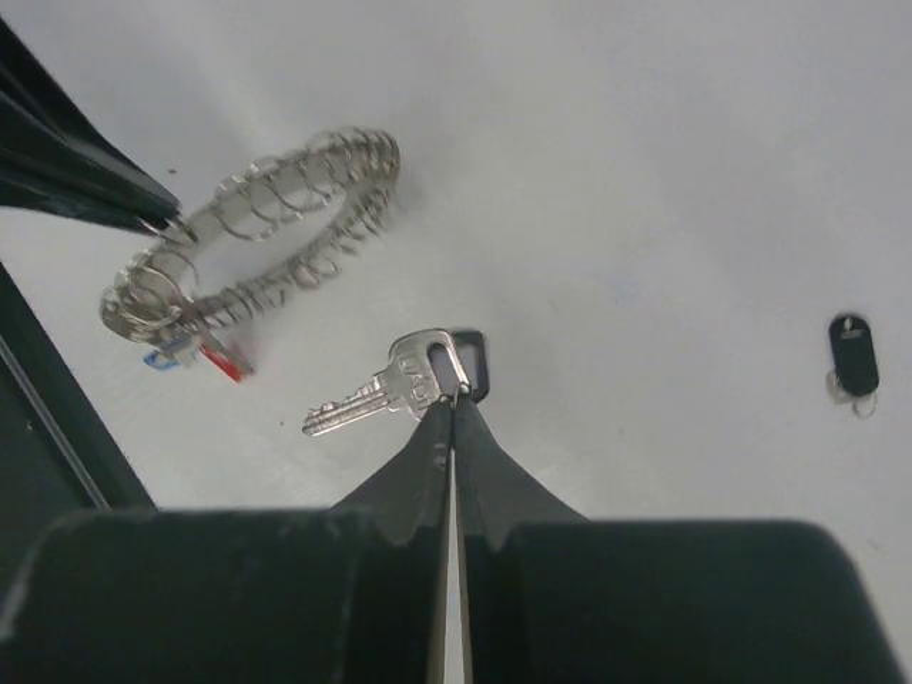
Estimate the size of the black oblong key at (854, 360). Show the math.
Real size: about 4.9 cm
Edge pixels: (845, 313), (861, 396)
Size in the image = sqrt((861 - 845)^2 + (396 - 313)^2) = 85 px
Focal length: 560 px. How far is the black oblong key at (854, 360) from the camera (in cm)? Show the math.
Depth = focal length * real size / size in the image = 560 * 4.9 / 85 = 32.3 cm
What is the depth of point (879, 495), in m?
0.32
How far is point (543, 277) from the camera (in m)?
0.33
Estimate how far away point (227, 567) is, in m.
0.03
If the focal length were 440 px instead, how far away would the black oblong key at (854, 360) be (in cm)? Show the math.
Depth = focal length * real size / size in the image = 440 * 4.9 / 85 = 25.4 cm
